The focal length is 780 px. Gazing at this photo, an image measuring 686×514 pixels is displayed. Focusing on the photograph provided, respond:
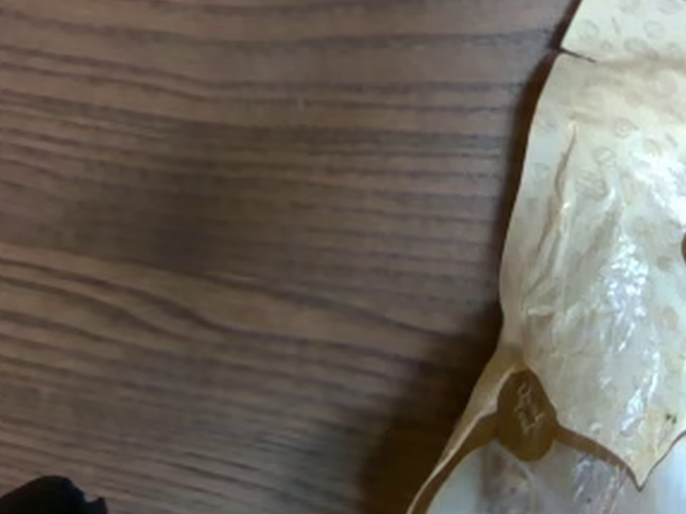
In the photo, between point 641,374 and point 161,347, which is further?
point 161,347

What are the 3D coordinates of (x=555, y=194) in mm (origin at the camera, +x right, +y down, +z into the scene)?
(49, -14, 175)

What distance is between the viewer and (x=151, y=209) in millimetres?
218

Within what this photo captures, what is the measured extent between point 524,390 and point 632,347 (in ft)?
0.087

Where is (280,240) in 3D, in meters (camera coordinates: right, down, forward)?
(-0.016, -0.005, 0.214)

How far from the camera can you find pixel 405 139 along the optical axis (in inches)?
8.00

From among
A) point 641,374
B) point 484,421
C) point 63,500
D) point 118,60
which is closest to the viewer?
point 63,500

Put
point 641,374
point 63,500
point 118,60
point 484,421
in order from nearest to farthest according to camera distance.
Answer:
point 63,500 < point 641,374 < point 484,421 < point 118,60

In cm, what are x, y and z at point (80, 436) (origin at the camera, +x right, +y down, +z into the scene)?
(-7.3, 5.1, 23.4)

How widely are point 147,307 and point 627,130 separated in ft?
0.446

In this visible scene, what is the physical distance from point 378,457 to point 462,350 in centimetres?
4.0

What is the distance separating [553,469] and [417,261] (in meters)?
0.066

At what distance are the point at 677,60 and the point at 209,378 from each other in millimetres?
150

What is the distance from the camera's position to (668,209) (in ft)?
0.549

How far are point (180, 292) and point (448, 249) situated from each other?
7.4cm

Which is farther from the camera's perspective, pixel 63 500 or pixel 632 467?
pixel 632 467

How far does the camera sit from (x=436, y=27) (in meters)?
0.197

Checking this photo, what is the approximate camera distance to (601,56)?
0.179m

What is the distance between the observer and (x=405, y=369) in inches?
8.47

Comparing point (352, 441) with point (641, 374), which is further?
point (352, 441)

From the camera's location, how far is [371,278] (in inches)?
8.34

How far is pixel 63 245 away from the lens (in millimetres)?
224

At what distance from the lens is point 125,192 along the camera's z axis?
0.218m
